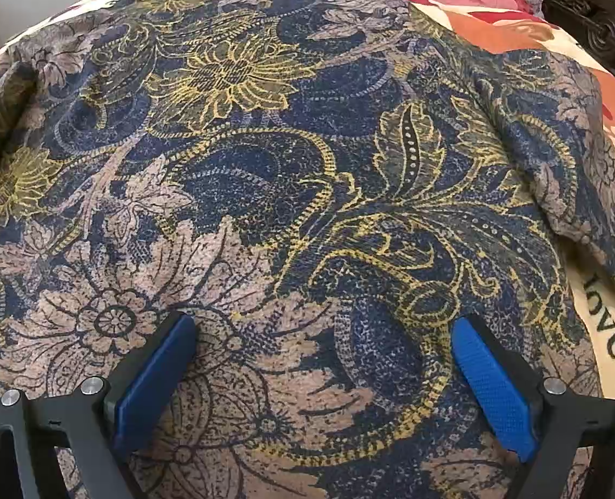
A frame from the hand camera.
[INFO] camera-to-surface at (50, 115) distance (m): 0.169
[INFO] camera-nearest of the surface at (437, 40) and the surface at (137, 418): surface at (137, 418)
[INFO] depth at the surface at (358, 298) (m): 0.111
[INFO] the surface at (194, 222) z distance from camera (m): 0.127
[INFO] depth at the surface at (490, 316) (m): 0.109
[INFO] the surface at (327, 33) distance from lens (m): 0.179
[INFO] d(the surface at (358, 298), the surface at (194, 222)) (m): 0.069
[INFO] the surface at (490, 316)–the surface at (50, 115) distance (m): 0.283
